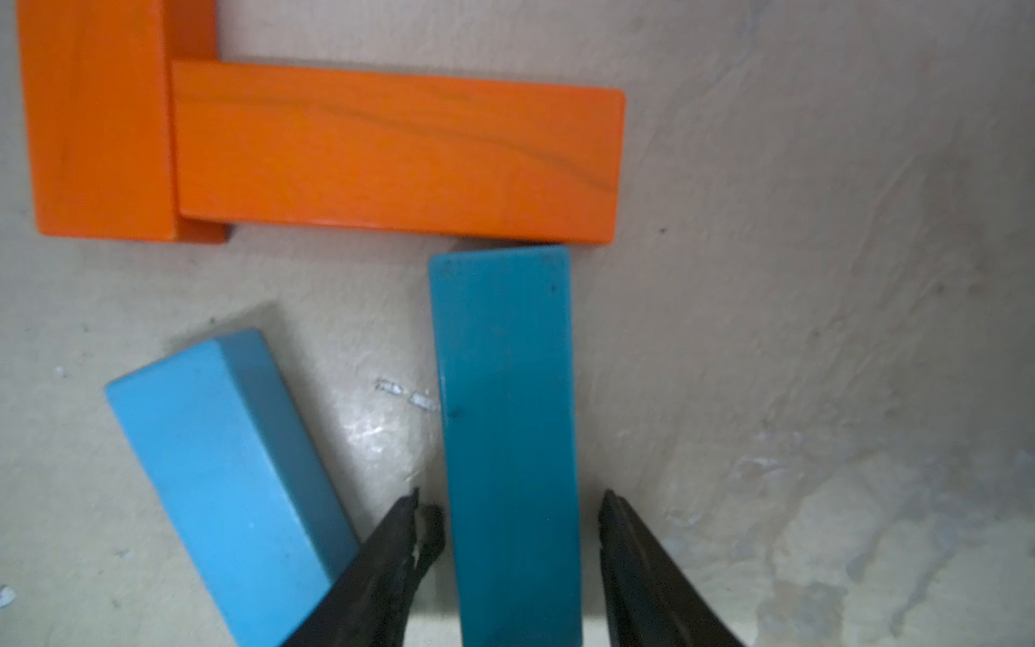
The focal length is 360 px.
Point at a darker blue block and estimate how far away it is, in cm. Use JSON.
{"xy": [507, 392], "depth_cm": 7.7}
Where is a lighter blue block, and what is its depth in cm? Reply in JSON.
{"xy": [224, 476], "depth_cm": 8.1}
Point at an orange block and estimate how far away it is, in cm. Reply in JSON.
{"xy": [392, 151], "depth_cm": 7.4}
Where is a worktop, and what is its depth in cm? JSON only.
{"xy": [812, 281], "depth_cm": 9.1}
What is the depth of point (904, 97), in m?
0.09
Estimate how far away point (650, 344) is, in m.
0.09
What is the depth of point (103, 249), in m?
0.09
